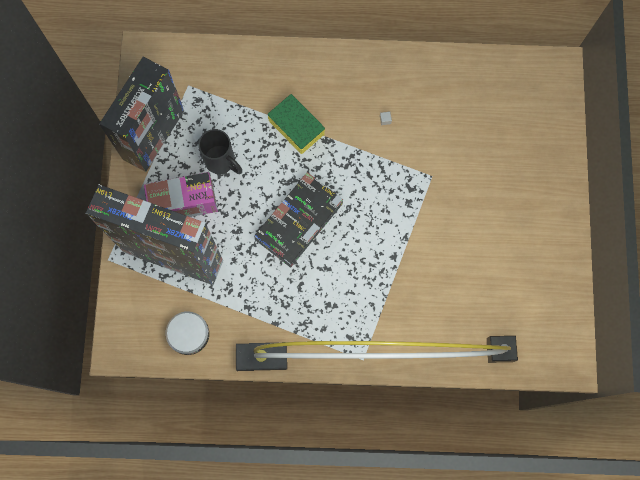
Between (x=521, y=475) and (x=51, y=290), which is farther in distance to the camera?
(x=521, y=475)

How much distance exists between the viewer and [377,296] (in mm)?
1736

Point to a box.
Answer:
(156, 234)

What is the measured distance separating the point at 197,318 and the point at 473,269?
1.895 feet

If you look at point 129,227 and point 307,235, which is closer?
point 129,227

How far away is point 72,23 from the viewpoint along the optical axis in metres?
2.590

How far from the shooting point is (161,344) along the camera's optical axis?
1.710 metres

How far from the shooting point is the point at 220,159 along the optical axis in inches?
67.23

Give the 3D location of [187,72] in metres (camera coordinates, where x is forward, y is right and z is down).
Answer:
(1.850, -0.291, -0.368)

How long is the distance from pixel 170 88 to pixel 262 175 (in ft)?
0.874

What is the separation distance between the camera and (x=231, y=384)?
2.338 m

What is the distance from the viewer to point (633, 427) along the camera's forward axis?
7.623 feet

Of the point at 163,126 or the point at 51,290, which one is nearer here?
the point at 163,126

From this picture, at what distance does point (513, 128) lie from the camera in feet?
6.000

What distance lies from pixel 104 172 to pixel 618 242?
1500 mm

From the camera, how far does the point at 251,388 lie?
2.336m

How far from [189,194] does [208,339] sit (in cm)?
29.6

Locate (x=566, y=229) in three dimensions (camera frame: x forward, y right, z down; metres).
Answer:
(1.777, 0.520, -0.022)
